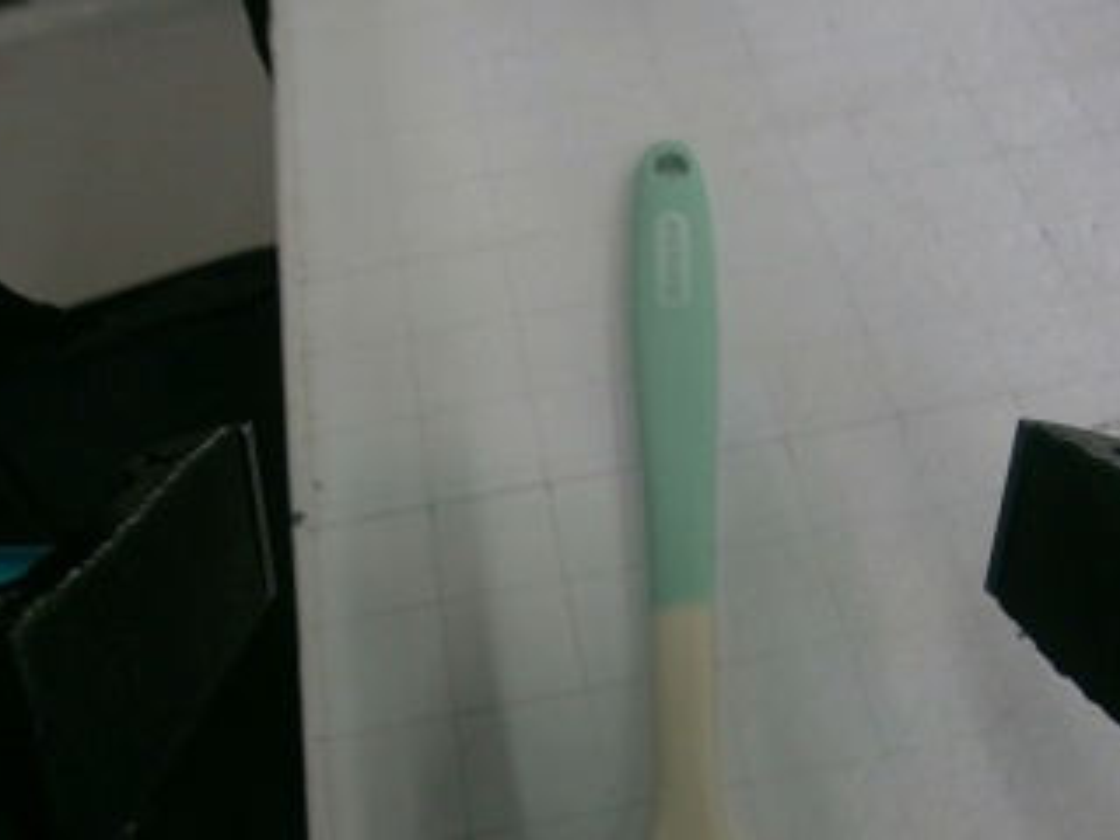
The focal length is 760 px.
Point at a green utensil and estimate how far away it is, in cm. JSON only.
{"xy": [673, 369], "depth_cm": 15.4}
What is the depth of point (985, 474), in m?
0.146
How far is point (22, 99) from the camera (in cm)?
110.9
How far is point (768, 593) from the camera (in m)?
0.140
